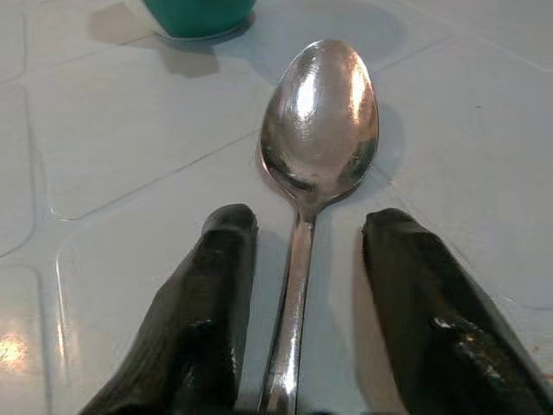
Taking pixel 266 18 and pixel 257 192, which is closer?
pixel 257 192

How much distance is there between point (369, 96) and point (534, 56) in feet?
0.360

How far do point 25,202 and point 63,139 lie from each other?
0.109ft

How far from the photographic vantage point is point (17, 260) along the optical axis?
0.345 feet

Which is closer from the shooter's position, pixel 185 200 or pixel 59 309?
pixel 59 309

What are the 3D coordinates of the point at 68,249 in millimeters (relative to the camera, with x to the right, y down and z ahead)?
(-63, 15, 107)

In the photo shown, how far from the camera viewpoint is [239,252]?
8.2cm

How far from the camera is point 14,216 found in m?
0.116

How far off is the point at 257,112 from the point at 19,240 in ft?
0.317

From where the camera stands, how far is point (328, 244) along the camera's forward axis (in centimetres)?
10.7

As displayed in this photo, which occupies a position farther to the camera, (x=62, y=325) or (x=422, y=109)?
(x=422, y=109)

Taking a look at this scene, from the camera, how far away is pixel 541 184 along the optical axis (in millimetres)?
120

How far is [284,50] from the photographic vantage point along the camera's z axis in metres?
0.182

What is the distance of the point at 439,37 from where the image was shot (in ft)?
0.616

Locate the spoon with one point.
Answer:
(318, 138)

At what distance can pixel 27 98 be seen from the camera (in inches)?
6.35

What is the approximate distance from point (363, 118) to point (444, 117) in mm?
43

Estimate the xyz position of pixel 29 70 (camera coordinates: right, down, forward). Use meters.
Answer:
(-0.124, -0.066, 0.177)
